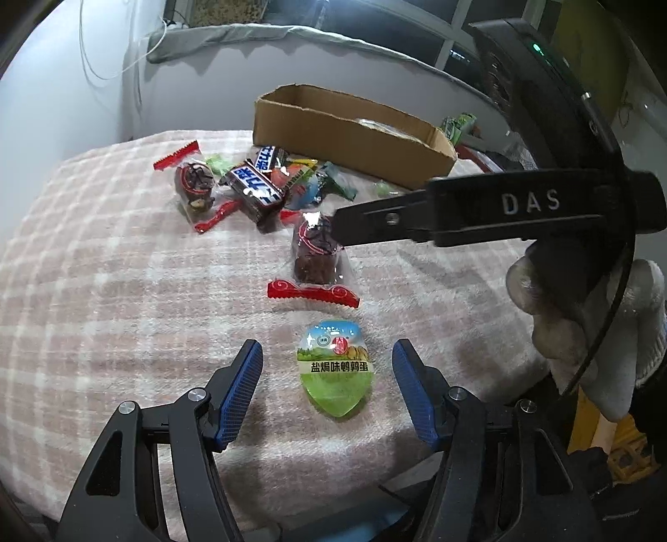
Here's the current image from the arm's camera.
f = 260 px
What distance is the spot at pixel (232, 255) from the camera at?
approx. 17.6 centimetres
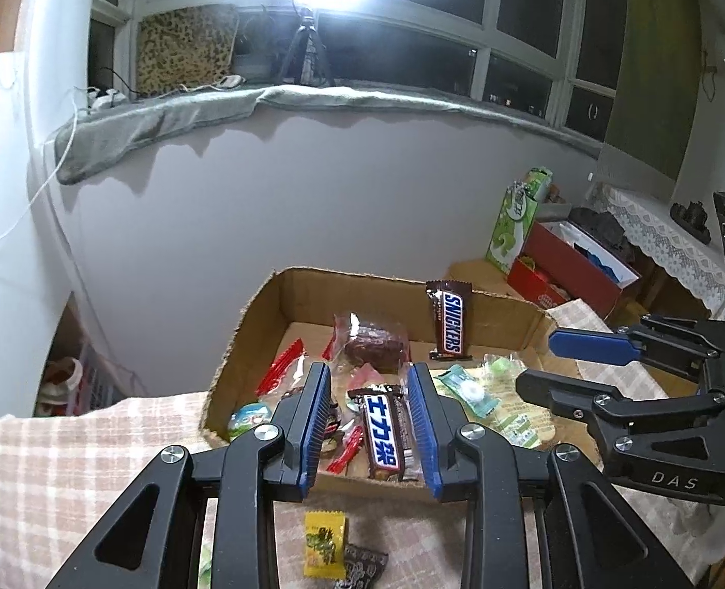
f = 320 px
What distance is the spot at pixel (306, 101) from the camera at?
approx. 48.0 centimetres
